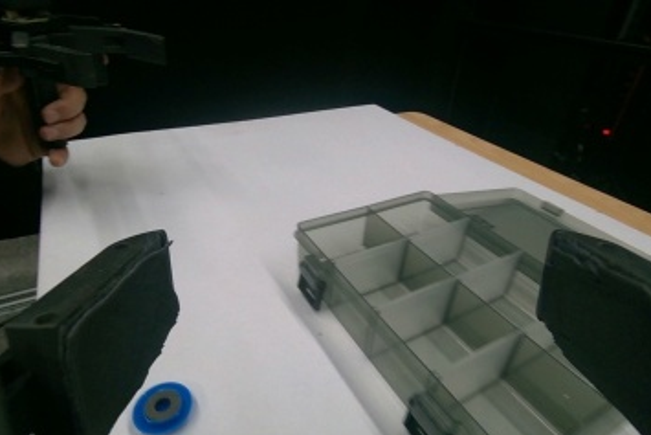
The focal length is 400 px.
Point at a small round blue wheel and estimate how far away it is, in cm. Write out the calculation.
Position in the image: (164, 404)
Edges: (134, 408), (191, 408)
Size in the image = 191 − 134 = 57 px
Real size ≈ 2.9 cm
Depth = focal length × real size / size in the image = 400 × 2.9 / 57 = 20.4 cm
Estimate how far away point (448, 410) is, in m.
0.178
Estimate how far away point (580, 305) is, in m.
0.076
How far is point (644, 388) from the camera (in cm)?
6.4
